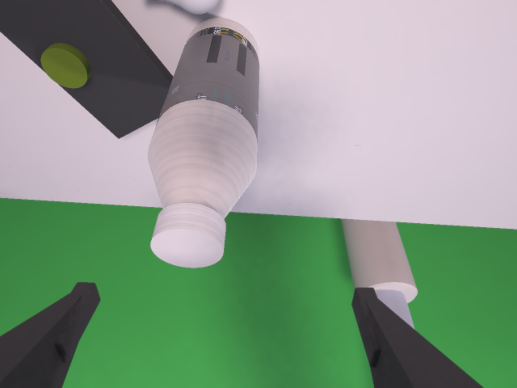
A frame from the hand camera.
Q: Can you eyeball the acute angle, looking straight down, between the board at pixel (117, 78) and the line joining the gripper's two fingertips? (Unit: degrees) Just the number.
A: 59
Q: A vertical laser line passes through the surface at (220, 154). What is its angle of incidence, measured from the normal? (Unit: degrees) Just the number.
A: 66
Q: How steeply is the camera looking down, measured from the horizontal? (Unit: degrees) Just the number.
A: 42
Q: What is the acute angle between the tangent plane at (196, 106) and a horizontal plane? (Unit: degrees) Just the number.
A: 90
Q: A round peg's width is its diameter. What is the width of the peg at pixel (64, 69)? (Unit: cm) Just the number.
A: 3.1
